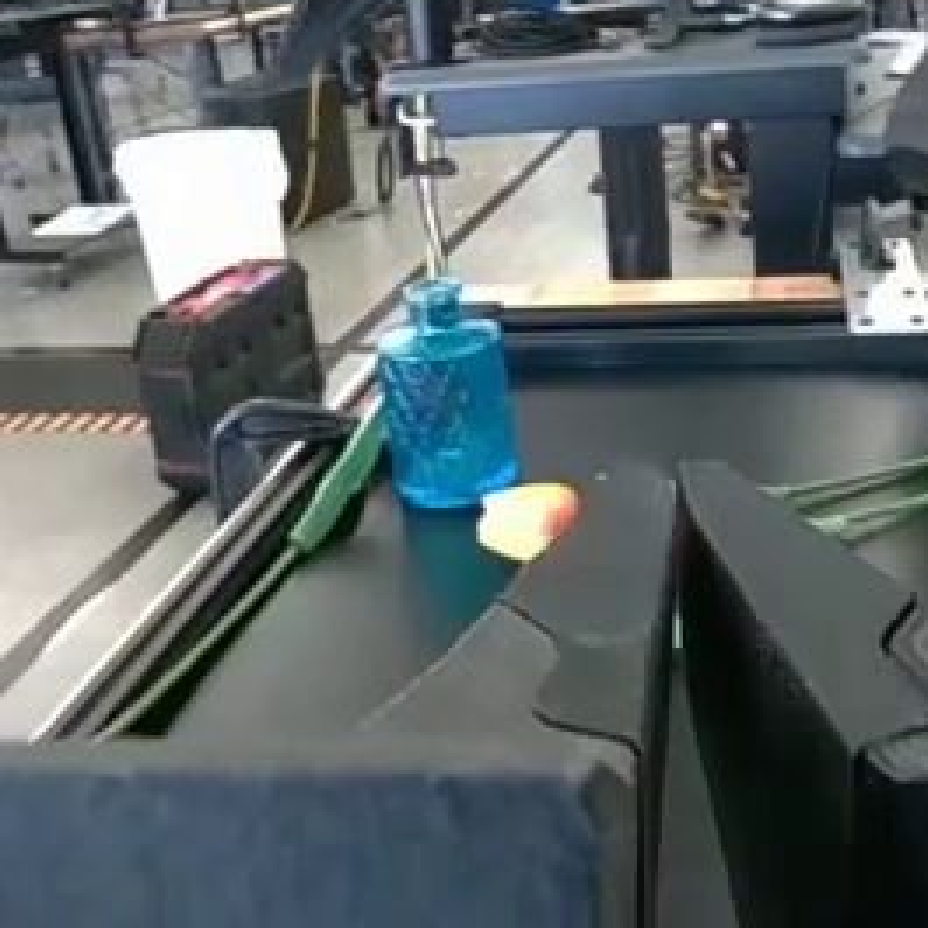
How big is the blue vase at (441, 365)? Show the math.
Real span ≈ 11.0 cm
Endpoints: (431, 282), (460, 504)
Span in the image = √((460 − 431)² + (504 − 282)²) = 224 px
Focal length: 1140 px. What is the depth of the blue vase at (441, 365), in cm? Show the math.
Depth = focal length × real span ÷ span in the image = 1140 × 11.0 ÷ 224 = 56.0 cm
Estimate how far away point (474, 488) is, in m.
0.56
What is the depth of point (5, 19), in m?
3.66
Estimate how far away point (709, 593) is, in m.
0.09
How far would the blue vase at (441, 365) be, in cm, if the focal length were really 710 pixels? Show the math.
Depth = focal length × real span ÷ span in the image = 710 × 11.0 ÷ 224 = 34.9 cm
